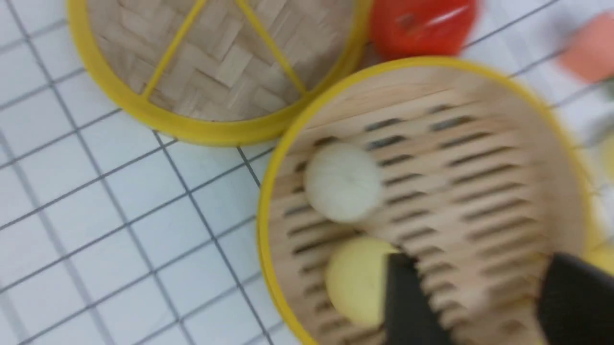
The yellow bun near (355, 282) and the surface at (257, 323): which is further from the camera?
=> The surface at (257, 323)
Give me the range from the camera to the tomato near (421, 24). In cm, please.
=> About 27.5 cm
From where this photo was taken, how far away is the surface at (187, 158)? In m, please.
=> About 0.314 m
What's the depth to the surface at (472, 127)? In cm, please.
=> About 30.8 cm
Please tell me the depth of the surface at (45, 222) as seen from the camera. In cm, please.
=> About 29.8 cm
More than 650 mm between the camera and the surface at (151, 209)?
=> Nope
